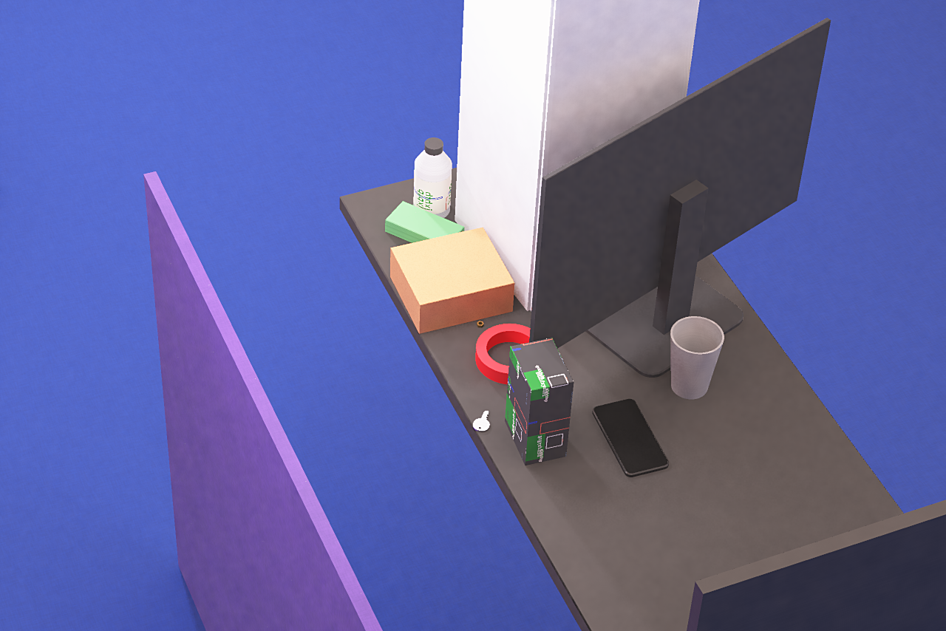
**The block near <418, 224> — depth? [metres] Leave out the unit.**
3.5

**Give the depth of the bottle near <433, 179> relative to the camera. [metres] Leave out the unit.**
3.5

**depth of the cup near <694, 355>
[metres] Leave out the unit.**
3.2

